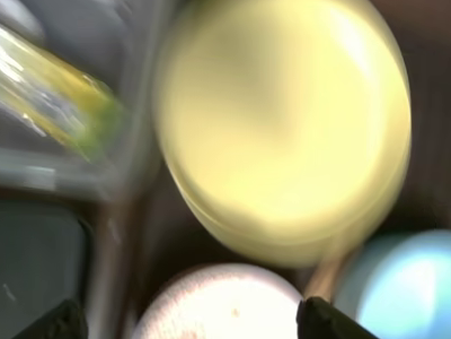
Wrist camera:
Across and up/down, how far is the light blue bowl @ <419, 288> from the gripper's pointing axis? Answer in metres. right by 0.188 m / down by 0.131 m
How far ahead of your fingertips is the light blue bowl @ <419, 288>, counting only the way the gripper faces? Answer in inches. around 6.2 in
